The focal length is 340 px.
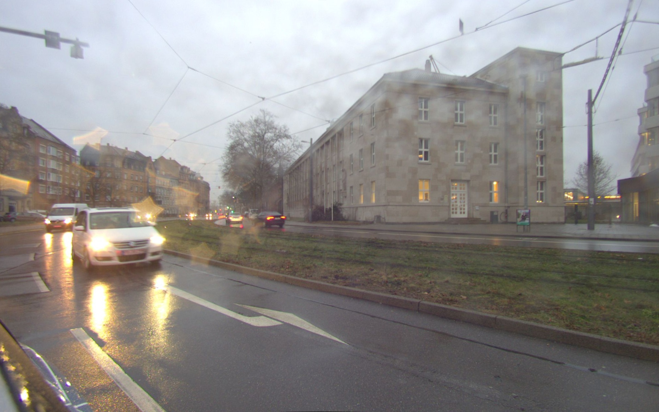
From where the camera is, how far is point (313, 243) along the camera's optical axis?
15221 mm

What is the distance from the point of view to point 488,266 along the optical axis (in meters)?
8.15

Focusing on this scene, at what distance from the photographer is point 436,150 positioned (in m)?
30.3

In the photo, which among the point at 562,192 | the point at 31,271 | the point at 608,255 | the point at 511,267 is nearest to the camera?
the point at 511,267

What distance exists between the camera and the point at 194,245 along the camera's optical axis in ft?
47.8

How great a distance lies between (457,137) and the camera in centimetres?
3086

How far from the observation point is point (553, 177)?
103ft

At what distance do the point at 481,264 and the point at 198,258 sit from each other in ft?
25.1

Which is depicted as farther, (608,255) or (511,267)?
(608,255)

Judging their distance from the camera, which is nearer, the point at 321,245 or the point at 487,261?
the point at 487,261

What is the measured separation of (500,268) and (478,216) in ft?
80.9

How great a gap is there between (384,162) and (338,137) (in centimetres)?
1593

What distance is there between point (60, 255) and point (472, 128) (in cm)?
3093

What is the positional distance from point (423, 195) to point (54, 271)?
30.9 meters

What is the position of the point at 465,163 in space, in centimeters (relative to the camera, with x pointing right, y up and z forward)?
(1276, 363, 3102)

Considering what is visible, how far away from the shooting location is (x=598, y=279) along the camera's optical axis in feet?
21.8

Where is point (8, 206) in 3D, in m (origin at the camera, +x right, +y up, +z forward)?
(-56.28, -0.23, 61.05)

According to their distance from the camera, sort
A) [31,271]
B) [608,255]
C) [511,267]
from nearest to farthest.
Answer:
[511,267] → [31,271] → [608,255]

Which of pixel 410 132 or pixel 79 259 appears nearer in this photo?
pixel 79 259

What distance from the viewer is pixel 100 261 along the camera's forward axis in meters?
8.80

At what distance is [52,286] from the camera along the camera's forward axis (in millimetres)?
6957

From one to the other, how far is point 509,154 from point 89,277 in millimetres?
33257

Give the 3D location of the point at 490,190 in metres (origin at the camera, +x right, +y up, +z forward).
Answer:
(15.55, 1.35, 31.95)
